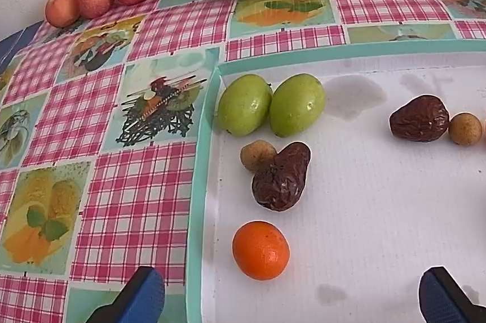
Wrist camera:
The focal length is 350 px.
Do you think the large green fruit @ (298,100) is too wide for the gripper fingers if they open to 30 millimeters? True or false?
True
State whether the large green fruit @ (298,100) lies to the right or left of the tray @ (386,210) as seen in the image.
Left
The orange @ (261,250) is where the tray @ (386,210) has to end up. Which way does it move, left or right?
Left
